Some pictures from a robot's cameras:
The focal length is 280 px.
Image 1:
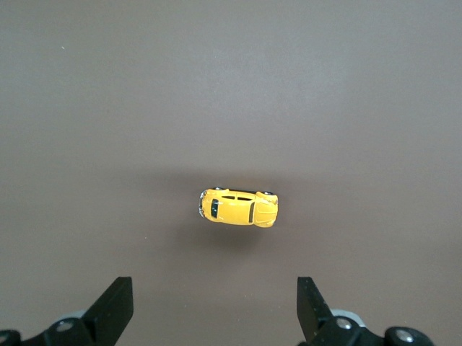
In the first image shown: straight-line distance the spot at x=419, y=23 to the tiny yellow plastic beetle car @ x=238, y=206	329mm
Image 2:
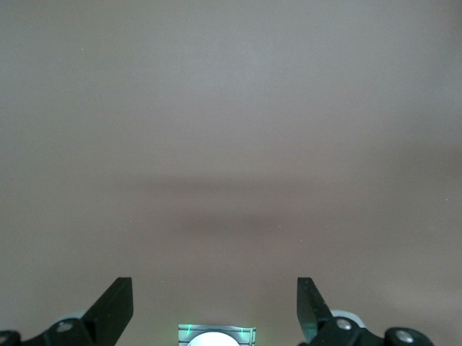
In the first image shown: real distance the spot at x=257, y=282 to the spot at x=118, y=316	322mm
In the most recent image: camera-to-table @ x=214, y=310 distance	689mm
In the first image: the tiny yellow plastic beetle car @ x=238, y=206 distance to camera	370mm
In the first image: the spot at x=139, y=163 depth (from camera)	397mm
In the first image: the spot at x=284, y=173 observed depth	394mm
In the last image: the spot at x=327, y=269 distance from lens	666mm
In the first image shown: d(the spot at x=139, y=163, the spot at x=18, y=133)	177mm
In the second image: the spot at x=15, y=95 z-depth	573mm
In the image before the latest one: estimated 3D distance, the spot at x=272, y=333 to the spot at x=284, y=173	259mm
